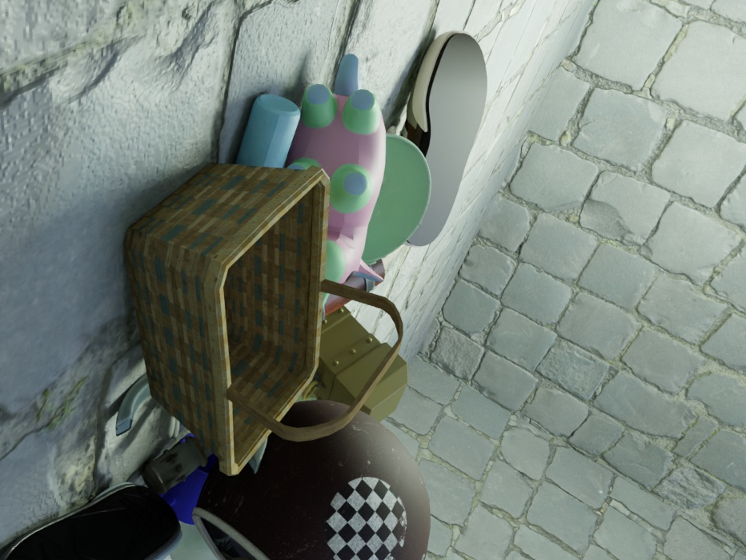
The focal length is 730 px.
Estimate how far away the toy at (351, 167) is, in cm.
70.0
